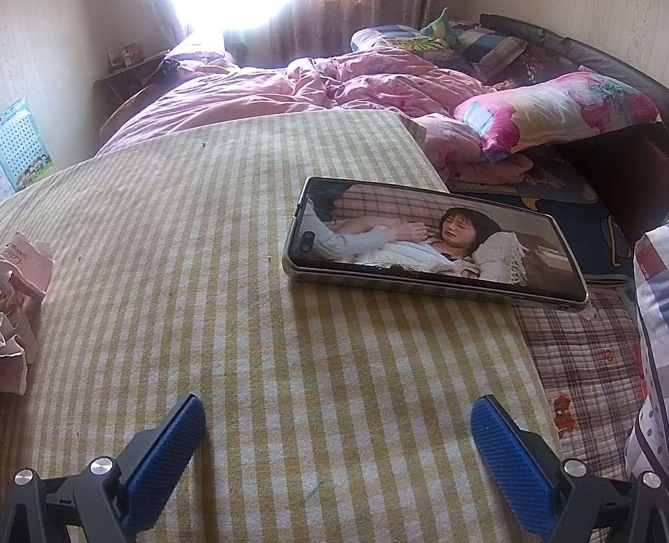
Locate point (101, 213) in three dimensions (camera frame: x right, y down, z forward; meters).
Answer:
(-0.175, -0.050, 0.197)

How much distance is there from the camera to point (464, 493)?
8.4 cm

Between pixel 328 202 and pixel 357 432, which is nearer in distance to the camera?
pixel 357 432

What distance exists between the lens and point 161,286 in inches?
5.74

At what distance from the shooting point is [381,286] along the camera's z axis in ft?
0.46

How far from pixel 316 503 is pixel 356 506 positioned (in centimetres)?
1.3

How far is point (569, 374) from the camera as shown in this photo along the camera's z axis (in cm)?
53.7

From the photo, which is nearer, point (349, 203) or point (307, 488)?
point (307, 488)

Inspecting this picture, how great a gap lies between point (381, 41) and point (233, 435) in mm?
1707

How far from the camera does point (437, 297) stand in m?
0.14

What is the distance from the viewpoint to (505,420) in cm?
8.2

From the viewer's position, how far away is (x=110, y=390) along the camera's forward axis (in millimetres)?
108

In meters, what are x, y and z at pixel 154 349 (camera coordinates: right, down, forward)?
(-0.078, 0.032, 0.122)

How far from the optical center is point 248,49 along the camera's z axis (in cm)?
214.5

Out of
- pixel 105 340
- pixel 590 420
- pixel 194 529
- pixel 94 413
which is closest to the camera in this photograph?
pixel 194 529

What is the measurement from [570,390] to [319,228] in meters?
0.67

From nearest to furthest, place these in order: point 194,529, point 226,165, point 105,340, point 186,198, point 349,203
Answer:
point 194,529
point 105,340
point 349,203
point 186,198
point 226,165

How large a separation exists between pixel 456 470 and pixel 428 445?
0.01 m

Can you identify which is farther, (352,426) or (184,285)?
(184,285)

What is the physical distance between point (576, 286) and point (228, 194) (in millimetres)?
212

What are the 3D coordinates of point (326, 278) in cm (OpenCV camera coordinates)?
(-0.4, 0.3, 14.1)

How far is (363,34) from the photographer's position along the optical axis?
152.0cm

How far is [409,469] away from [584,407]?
0.67 metres
